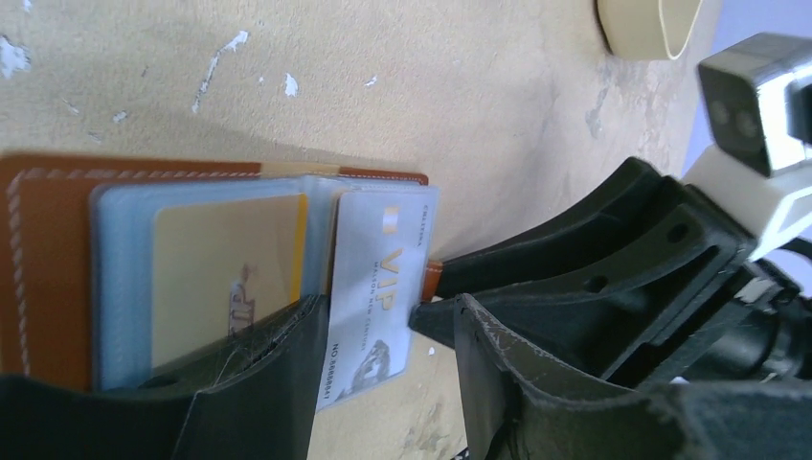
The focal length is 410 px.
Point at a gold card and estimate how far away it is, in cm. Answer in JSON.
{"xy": [229, 244], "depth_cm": 11.9}
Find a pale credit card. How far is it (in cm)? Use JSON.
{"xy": [384, 218], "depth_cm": 16.2}
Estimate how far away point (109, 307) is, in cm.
10.1
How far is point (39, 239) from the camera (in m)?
0.096
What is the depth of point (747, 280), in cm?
13.6
